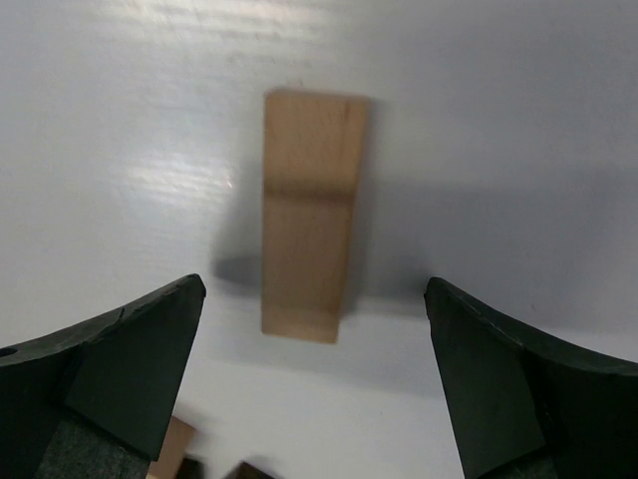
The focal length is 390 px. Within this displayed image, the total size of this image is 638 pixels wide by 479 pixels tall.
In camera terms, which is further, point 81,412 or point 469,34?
point 469,34

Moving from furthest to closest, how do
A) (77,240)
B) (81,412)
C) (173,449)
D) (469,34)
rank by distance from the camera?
(173,449) → (77,240) → (469,34) → (81,412)

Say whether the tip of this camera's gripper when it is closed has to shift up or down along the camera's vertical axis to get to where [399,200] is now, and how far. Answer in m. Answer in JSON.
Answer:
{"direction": "up", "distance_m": 0.031}

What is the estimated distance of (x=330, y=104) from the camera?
0.115 metres

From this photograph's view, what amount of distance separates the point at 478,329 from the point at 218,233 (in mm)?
98

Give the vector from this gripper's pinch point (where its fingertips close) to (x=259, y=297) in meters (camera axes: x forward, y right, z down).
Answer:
(0.012, -0.022, 0.006)

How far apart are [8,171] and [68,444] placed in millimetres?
123

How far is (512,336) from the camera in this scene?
0.290ft

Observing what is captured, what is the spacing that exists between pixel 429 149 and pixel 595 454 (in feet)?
0.304

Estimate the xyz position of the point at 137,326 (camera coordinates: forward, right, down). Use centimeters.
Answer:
(10.1, -4.9, 2.3)

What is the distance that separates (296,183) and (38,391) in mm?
82

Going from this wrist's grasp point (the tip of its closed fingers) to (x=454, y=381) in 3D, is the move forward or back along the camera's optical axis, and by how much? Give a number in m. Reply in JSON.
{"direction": "back", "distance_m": 0.032}

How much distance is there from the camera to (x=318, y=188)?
12.3 centimetres

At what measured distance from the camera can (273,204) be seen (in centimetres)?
12.8

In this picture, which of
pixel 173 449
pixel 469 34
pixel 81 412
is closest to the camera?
pixel 81 412

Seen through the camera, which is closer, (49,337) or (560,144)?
(49,337)

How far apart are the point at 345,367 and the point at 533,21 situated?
0.468 feet

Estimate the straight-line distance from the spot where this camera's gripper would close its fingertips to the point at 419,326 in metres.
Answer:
0.047

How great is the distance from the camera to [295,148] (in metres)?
0.119

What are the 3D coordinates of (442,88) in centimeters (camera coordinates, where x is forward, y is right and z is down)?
(12.0, 3.5, -4.6)

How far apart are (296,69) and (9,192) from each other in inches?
4.93

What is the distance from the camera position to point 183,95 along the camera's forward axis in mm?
129

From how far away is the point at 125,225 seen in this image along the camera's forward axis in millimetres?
154

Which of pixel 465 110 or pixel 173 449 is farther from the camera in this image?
pixel 173 449

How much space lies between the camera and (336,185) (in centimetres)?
12.2

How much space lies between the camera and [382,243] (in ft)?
0.474

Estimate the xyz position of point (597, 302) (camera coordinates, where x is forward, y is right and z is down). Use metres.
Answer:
(0.145, 0.101, 0.024)
